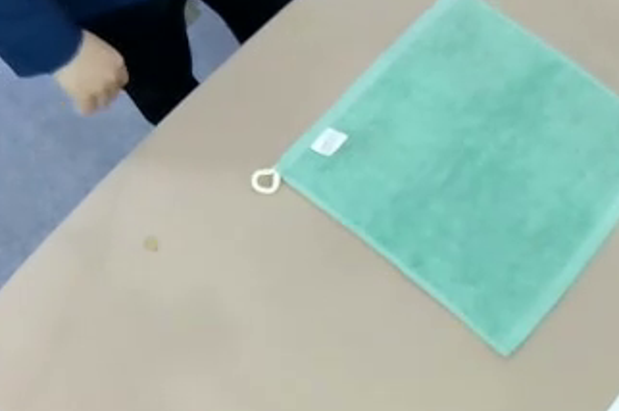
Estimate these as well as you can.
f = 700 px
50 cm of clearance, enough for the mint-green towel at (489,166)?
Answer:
yep
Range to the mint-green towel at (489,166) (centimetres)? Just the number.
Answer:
76.7
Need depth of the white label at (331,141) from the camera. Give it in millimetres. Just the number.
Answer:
780
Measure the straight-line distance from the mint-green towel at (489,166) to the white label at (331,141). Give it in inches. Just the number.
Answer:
7.1
